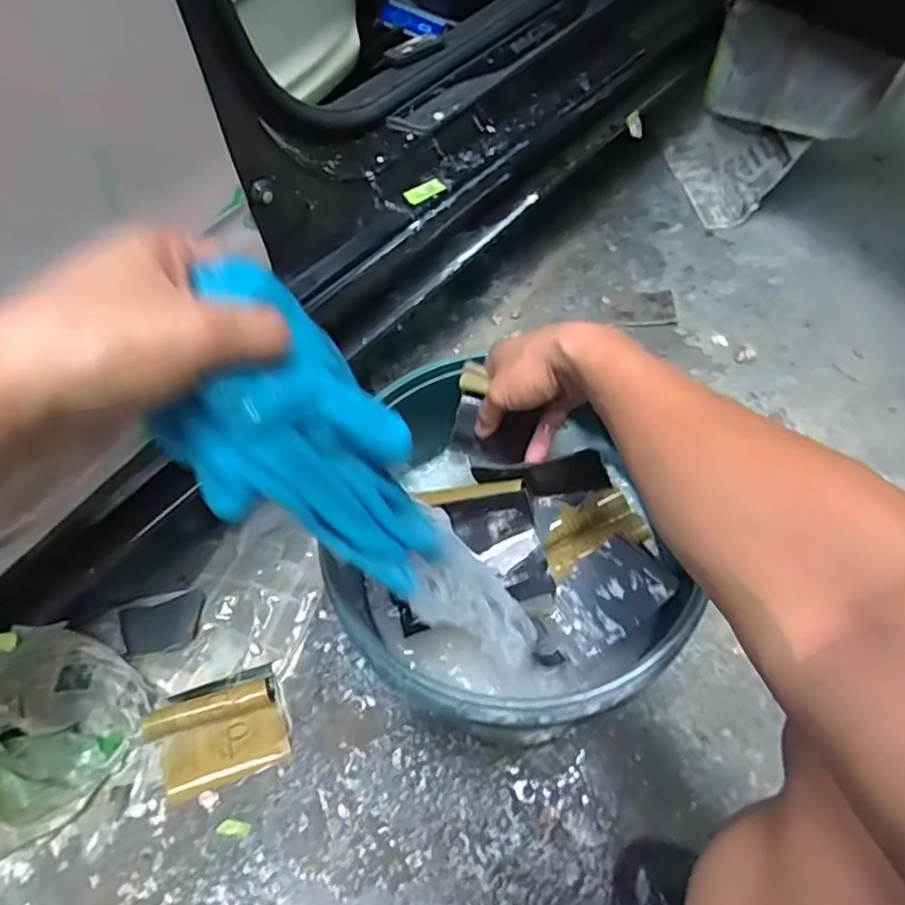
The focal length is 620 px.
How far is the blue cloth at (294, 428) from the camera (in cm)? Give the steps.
Opposite edges: (190, 269), (438, 553)
Real size: about 19.8 cm
Apparent size = sqrt((438 - 190)^2 + (553 - 269)^2) = 377 px
Depth = focal length * real size / apparent size = 620 * 19.8 / 377 = 32.6 cm
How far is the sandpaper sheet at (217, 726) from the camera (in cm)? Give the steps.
Opposite edges: (142, 741), (278, 688)
Real size: about 16.3 cm
Apparent size = sqrt((278 - 142)^2 + (741 - 688)^2) = 146 px
Depth = focal length * real size / apparent size = 620 * 16.3 / 146 = 69.2 cm
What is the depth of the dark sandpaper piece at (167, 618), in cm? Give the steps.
Opposite edges: (120, 630), (204, 607)
Real size: about 10.9 cm
Apparent size = sqrt((204 - 120)^2 + (630 - 607)^2) = 87 px
Depth = focal length * real size / apparent size = 620 * 10.9 / 87 = 77.7 cm
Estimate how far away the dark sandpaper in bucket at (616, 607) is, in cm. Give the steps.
Opposite edges: (560, 652), (672, 572)
Real size: about 11.6 cm
Apparent size = sqrt((672 - 560)^2 + (652 - 572)^2) = 138 px
Depth = focal length * real size / apparent size = 620 * 11.6 / 138 = 52.1 cm
